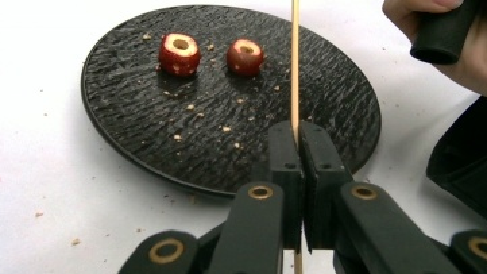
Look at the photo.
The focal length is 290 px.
How wide is the cored red fruit @ [180, 53] from the gripper's point of view, in centimetres? Answer in a sentence.
For the cored red fruit @ [180, 53], the width is 2.8 centimetres.
Could you estimate how far the cored red fruit @ [180, 53] is from the camera, in centimetres? Answer in a sentence.
The distance from the camera to the cored red fruit @ [180, 53] is 20.4 centimetres.
How far is the cored red fruit @ [180, 53] to the round black textured plate @ [147, 105], in centimetres? Answer in a sentence.
The real-world distance between the cored red fruit @ [180, 53] and the round black textured plate @ [147, 105] is approximately 4.6 centimetres.
